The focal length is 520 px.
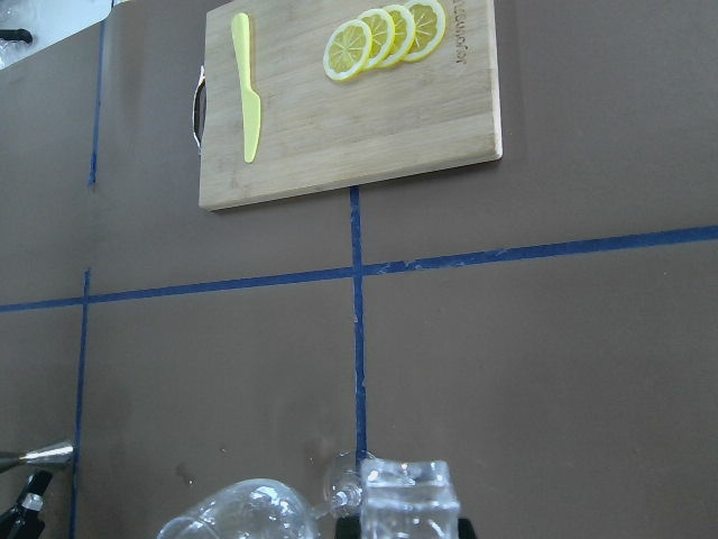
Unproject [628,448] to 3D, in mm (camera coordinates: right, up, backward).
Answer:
(189, -128, -365)

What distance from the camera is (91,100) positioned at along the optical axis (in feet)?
2.382

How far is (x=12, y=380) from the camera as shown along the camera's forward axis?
72.7 centimetres

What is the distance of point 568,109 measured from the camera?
416mm

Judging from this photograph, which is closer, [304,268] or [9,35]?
[304,268]

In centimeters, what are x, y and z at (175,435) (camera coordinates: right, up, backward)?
(-20.2, -18.3, -56.8)

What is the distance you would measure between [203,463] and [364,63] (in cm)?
43.4

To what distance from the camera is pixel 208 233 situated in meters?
0.586

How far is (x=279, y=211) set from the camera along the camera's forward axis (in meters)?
0.541

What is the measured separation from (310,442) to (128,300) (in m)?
0.305

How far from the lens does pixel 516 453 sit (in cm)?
40.0

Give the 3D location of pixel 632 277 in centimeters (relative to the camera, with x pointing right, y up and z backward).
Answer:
(19.9, -0.7, -37.9)

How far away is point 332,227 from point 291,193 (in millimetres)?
58

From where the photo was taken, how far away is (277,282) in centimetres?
53.0

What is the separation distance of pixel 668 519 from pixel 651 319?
0.442 feet

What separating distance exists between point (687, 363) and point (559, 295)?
95 mm

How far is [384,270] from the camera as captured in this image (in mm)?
474

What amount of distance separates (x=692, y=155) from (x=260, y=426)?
0.438 m

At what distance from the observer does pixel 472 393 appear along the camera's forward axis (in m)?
0.422

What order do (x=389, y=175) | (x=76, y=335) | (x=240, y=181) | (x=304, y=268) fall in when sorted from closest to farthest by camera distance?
1. (x=389, y=175)
2. (x=304, y=268)
3. (x=240, y=181)
4. (x=76, y=335)

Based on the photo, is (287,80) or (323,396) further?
(287,80)

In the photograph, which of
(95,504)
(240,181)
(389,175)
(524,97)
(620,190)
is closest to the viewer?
(620,190)

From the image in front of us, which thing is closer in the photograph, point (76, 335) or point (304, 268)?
point (304, 268)
